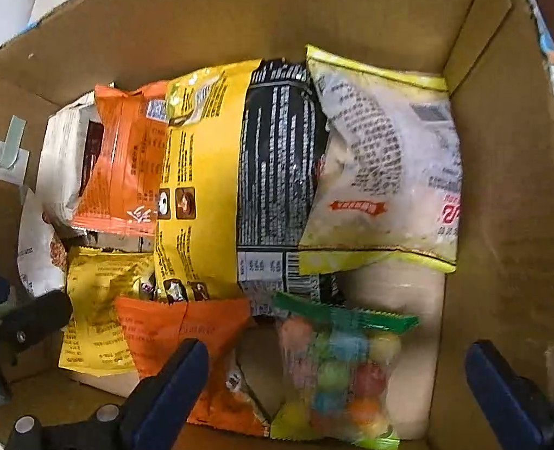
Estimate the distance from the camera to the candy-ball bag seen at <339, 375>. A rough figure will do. 15 centimetres
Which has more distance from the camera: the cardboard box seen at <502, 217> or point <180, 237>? point <180, 237>
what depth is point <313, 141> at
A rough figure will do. 16 centimetres
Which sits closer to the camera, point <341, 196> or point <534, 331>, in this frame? point <534, 331>
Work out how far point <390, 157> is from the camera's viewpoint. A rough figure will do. 13 centimetres
